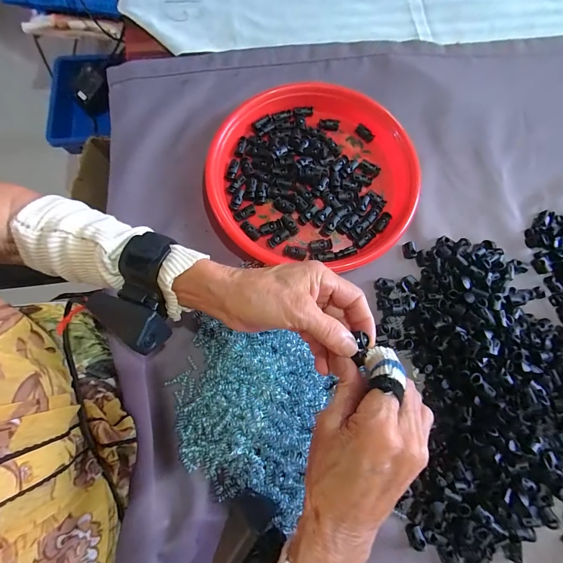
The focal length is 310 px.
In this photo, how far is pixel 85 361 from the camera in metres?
0.309

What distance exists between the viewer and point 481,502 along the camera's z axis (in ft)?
1.020

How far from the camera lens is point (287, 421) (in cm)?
31.4

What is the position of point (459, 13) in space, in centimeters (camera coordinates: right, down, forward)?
(27.9, -41.9, 48.8)

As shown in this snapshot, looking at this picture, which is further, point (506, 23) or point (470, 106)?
point (506, 23)

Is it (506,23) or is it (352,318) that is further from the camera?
(506,23)

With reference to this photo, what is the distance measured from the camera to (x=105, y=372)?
313 mm

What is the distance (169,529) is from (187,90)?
533 millimetres

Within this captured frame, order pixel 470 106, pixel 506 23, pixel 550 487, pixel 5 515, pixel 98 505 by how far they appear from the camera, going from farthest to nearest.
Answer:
pixel 506 23
pixel 470 106
pixel 550 487
pixel 98 505
pixel 5 515

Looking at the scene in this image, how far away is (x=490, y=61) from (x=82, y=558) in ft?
2.395

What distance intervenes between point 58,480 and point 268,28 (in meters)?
0.596

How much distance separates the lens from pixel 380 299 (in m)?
0.374

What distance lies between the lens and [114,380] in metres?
0.313

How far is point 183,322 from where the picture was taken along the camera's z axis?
357mm

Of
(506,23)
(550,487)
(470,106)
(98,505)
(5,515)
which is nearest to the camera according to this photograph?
(5,515)

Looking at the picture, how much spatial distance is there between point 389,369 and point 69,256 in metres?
0.266

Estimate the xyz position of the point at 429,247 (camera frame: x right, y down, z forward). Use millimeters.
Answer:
(186, -42, 392)

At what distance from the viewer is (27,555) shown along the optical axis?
0.189m

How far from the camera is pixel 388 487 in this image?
0.606 feet

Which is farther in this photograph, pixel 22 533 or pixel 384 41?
pixel 384 41

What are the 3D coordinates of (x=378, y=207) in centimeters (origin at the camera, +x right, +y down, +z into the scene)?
(12.2, -9.2, 39.2)

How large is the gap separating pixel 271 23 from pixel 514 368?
56.8 centimetres

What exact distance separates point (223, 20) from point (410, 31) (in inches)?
11.13
